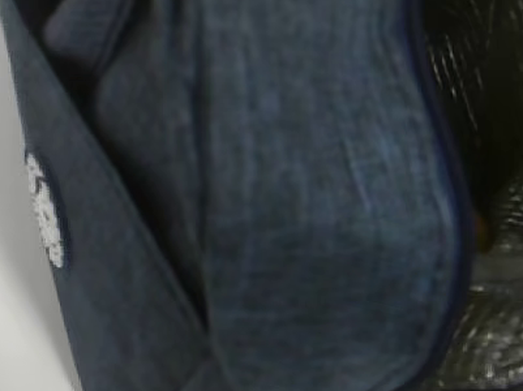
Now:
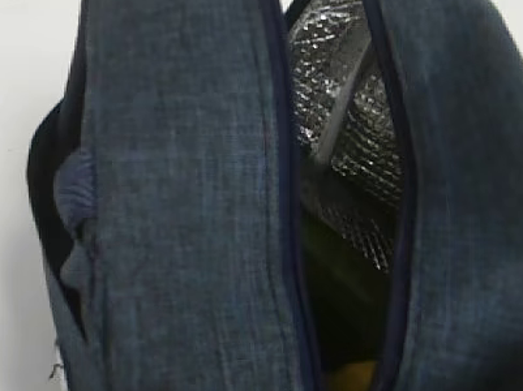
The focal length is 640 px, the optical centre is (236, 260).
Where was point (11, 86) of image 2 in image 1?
out of view
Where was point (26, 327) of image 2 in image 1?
out of view
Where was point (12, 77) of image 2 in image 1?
out of view
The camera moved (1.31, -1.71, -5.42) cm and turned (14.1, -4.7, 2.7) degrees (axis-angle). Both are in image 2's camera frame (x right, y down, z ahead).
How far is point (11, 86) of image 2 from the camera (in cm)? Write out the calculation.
In image 1: out of view, so can't triangulate
Depth by eye ≈ 41.4 cm
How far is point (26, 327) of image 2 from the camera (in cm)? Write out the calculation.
In image 1: out of view, so can't triangulate
Depth by eye ≈ 32.5 cm
